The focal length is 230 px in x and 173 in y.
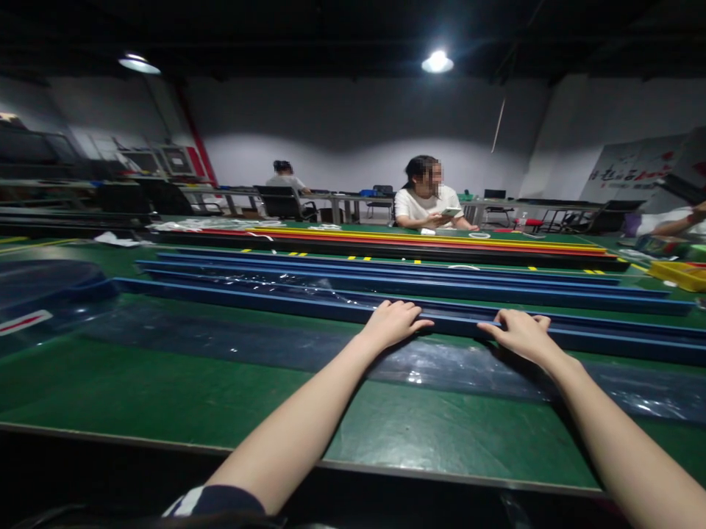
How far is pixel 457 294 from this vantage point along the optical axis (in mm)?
489

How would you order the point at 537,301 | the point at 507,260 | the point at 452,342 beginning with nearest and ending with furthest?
the point at 452,342, the point at 537,301, the point at 507,260

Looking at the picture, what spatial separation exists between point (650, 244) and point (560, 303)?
85.9cm

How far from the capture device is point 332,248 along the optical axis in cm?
89.7

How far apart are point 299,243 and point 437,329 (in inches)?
27.47

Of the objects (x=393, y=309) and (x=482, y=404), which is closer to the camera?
(x=482, y=404)

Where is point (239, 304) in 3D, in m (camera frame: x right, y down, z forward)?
(-0.207, 0.103, 0.499)

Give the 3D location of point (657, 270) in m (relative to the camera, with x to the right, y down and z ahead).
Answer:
(0.918, 0.024, 0.528)

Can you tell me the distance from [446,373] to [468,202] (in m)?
3.760

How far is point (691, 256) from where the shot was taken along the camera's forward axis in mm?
633

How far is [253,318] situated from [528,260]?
0.821 metres

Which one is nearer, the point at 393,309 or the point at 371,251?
the point at 393,309

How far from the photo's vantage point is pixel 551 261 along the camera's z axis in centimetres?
67.9

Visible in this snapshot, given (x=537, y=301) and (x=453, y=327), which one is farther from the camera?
(x=537, y=301)

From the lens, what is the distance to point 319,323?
44.2cm

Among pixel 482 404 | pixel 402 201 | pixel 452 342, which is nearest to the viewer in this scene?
pixel 482 404

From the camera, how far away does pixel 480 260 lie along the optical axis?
0.722m

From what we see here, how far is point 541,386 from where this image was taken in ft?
0.842

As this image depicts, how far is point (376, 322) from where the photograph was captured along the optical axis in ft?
1.152

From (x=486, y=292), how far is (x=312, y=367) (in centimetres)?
39.0

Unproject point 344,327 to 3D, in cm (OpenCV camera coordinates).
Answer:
(-1.2, 14.8, 42.3)

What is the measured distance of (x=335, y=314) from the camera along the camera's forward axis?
16.83 inches

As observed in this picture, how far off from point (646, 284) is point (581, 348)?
1.778ft
